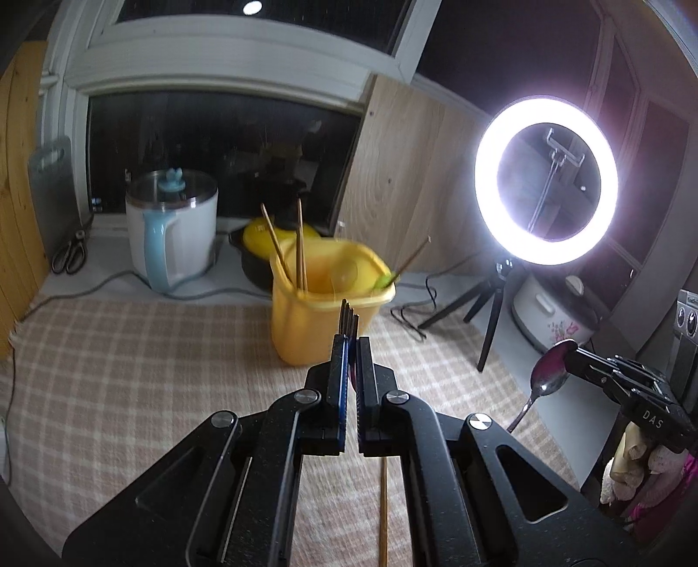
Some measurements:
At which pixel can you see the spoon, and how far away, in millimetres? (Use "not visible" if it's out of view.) (548,375), 157 mm
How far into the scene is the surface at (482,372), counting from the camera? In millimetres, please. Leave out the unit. 440
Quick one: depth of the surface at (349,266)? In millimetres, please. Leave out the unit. 387
